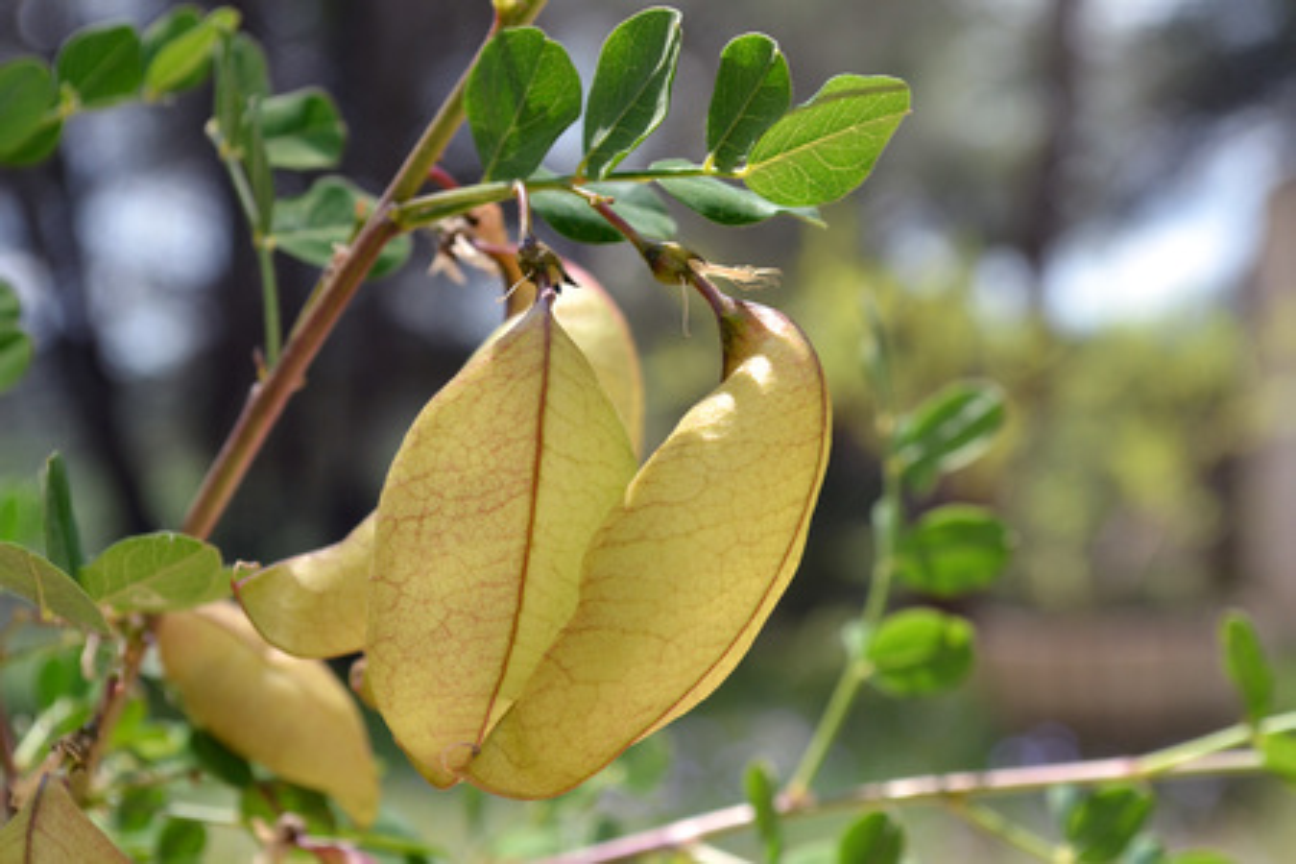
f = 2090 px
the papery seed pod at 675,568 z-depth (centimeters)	20.1
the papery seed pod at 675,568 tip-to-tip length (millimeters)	51
